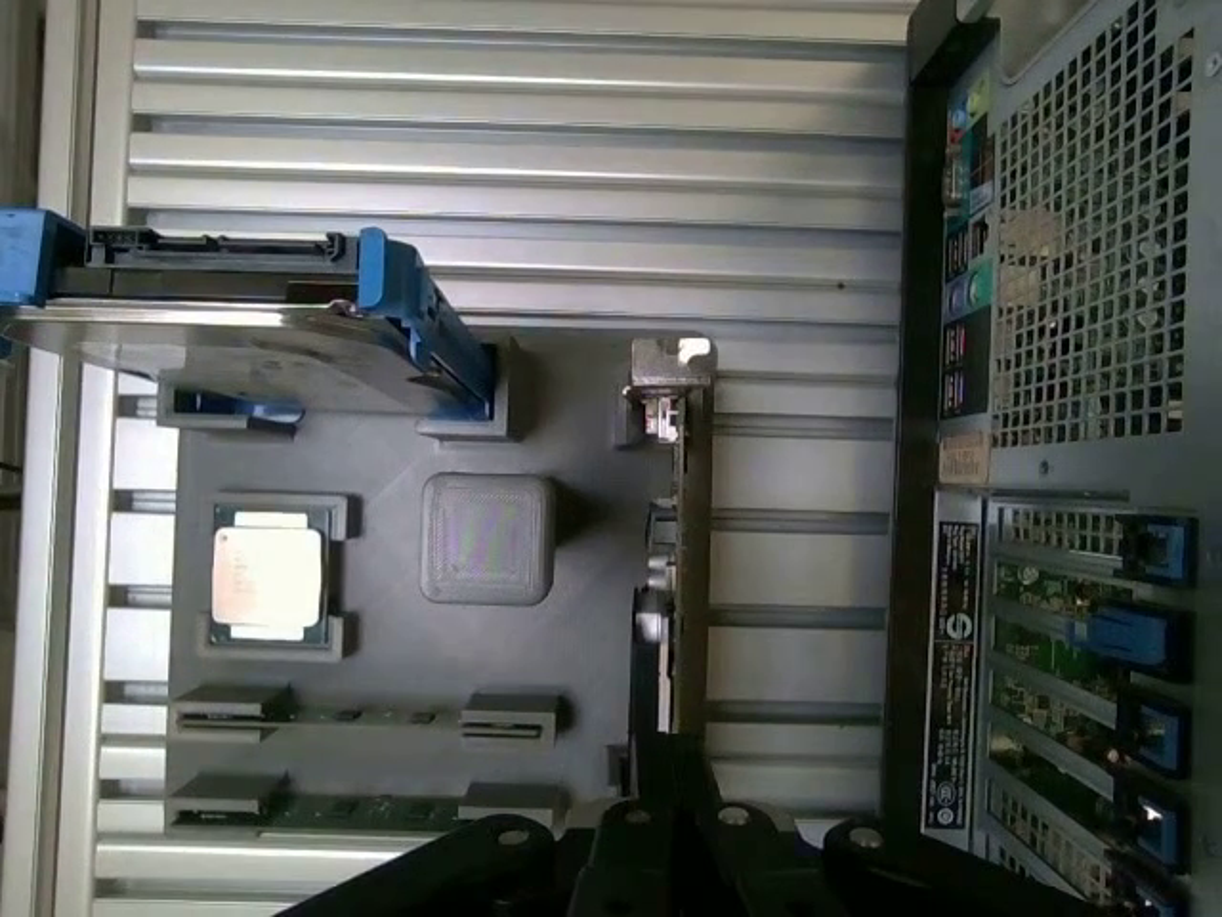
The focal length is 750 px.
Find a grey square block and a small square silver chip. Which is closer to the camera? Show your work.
Grey square block: at (489, 537), depth ~ 16.5 cm
Small square silver chip: at (266, 579), depth ~ 28.9 cm
Comparison: 16.5 < 28.9
Closer: grey square block
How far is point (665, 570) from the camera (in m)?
0.23
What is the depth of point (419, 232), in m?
0.32
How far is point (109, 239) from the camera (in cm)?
15.8
